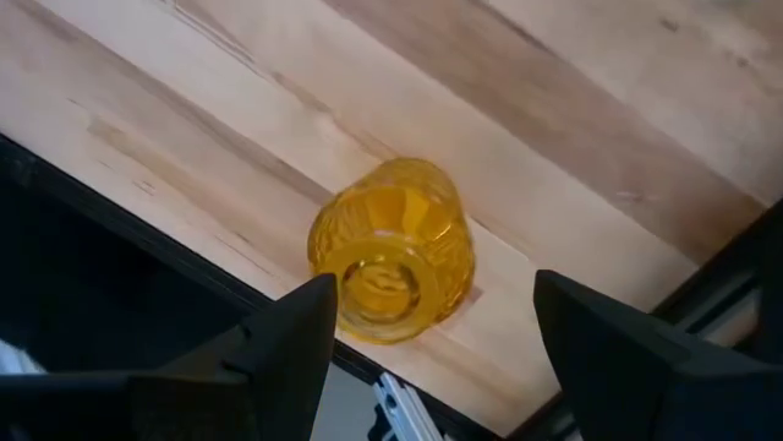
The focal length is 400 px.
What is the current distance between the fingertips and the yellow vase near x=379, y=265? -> 1.6in
